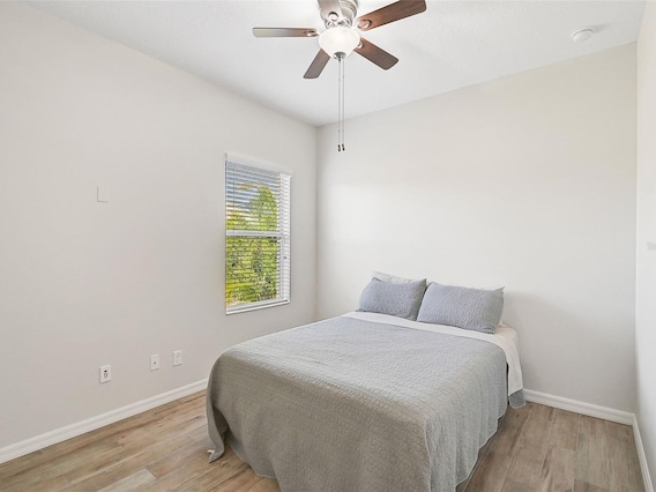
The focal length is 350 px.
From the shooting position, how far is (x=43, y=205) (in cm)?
212

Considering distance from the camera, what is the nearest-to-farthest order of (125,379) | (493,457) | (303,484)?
(303,484)
(493,457)
(125,379)

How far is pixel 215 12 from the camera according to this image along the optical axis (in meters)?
2.12

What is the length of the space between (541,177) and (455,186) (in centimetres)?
67

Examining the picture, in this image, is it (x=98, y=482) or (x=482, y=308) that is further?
(x=482, y=308)

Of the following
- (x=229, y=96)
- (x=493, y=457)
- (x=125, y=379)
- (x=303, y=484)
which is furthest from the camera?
(x=229, y=96)

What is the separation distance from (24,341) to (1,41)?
1.75m

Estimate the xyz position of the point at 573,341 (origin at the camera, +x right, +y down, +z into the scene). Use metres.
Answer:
(1.86, 0.72, 2.70)

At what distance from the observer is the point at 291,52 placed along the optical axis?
2.57 metres

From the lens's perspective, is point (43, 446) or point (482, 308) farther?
point (482, 308)

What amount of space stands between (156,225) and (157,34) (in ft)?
4.40

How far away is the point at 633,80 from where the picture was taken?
8.18 ft

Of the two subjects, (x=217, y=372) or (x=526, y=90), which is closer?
(x=217, y=372)

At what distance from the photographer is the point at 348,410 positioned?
1.58 metres

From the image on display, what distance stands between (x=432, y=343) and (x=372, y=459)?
42.0 inches

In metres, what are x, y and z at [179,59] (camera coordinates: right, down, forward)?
(-1.15, -1.44, 2.67)

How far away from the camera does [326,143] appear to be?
13.7 ft

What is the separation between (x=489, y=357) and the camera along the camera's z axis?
7.18 ft

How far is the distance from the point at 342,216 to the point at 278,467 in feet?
9.01

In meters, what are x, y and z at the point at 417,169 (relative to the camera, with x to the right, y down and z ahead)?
(0.89, -0.76, 3.51)

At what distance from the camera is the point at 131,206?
254cm

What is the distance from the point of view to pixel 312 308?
424 centimetres

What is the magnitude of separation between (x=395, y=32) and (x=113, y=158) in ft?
7.00
